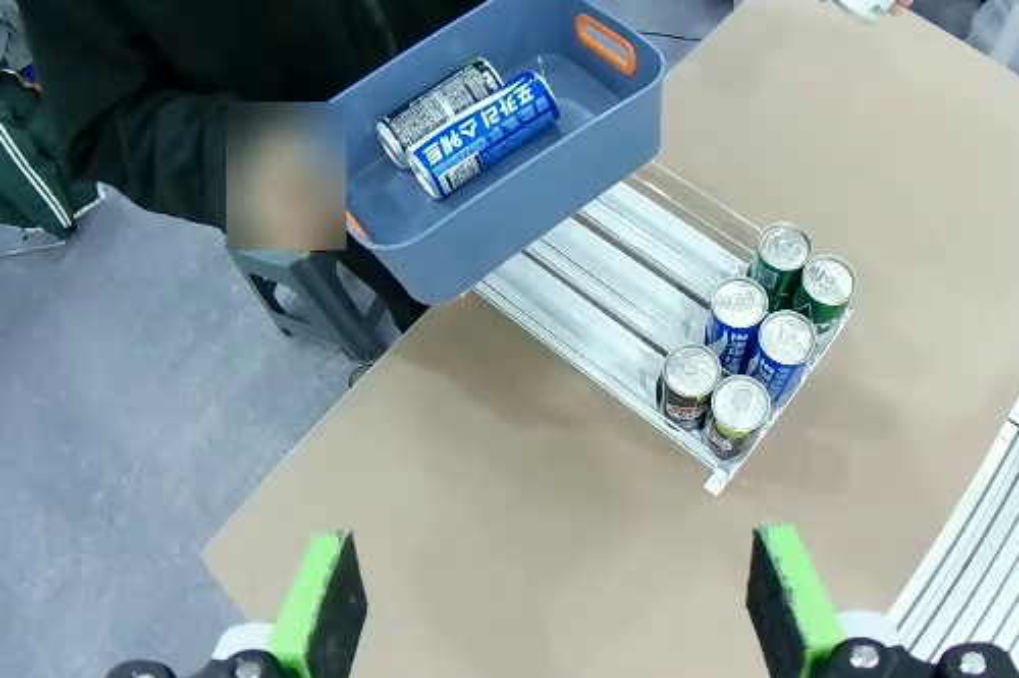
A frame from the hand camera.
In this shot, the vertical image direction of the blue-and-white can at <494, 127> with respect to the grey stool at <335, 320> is up.
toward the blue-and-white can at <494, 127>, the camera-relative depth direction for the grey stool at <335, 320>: closer
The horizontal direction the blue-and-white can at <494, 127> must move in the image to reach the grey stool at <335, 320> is left.
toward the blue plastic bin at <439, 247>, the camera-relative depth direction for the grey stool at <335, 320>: closer
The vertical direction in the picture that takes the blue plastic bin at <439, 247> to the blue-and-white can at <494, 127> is up.
